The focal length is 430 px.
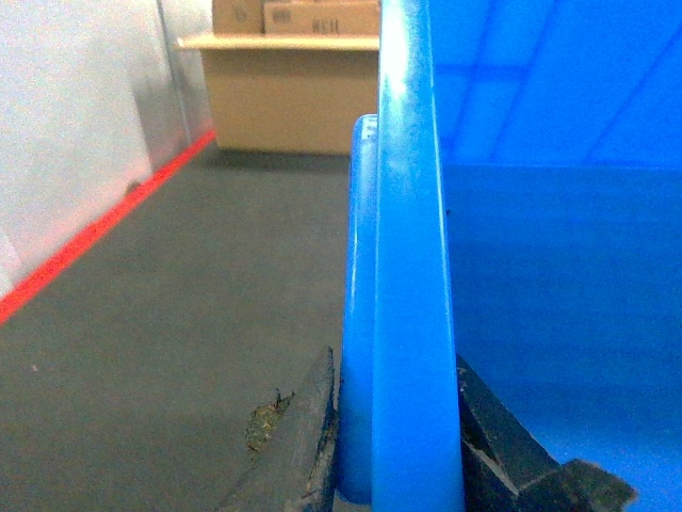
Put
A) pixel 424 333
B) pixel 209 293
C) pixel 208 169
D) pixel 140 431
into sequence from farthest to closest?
1. pixel 208 169
2. pixel 209 293
3. pixel 140 431
4. pixel 424 333

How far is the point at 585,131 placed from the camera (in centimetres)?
27.2

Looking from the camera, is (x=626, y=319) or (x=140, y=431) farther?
(x=140, y=431)

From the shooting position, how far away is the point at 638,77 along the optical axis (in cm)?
23.4

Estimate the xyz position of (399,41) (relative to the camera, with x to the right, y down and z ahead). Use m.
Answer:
(0.013, -0.063, 0.121)

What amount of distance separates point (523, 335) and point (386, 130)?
187 mm

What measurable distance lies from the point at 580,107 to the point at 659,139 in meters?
0.066

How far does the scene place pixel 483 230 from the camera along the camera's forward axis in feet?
0.910

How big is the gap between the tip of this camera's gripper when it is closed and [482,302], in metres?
0.171

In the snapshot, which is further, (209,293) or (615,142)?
(209,293)

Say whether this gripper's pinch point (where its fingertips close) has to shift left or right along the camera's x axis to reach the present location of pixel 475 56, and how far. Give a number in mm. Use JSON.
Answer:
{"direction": "right", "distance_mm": 55}

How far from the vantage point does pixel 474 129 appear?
268mm

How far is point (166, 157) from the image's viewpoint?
1033mm

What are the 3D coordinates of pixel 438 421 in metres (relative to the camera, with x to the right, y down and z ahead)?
(0.014, 0.026, 0.072)

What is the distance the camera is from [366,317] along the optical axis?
0.279 ft

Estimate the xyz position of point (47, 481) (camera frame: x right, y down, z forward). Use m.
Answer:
(-0.259, 0.183, 0.367)

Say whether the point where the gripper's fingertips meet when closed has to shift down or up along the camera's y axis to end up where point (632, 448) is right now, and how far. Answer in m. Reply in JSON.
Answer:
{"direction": "down", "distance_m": 0.070}

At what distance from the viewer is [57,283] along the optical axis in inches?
24.25

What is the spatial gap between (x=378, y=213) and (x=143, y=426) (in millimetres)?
418

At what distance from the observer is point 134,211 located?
2.646ft

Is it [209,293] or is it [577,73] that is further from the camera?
[209,293]

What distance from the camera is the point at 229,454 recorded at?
15.23 inches

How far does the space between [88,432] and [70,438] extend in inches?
0.59

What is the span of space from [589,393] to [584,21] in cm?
18.8

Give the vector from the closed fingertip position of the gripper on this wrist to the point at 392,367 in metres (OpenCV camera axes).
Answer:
(-0.002, -0.006, -0.027)

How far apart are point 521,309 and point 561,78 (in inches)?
5.14

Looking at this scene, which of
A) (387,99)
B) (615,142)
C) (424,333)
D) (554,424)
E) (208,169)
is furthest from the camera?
(208,169)
